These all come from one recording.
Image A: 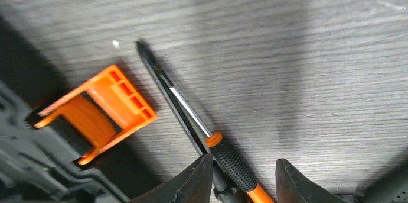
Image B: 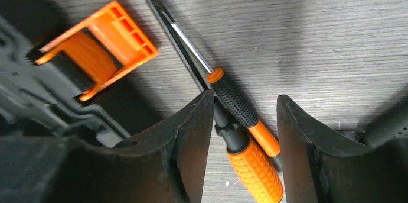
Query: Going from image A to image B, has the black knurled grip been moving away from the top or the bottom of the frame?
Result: the bottom
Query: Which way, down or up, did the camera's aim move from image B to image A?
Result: up
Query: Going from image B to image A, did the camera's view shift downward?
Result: no
